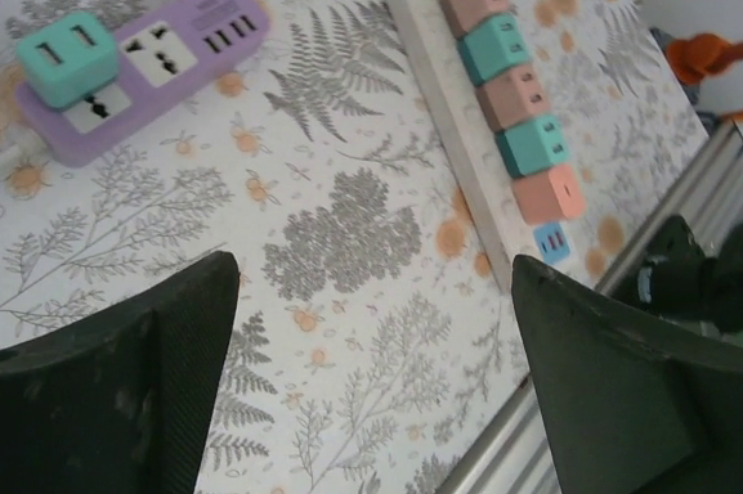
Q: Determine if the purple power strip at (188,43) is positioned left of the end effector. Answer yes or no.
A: Yes
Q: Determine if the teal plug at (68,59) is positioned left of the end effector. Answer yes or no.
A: Yes
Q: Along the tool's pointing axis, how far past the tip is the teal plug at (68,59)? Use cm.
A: 12 centimetres
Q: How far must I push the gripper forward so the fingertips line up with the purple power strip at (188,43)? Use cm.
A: 20 centimetres
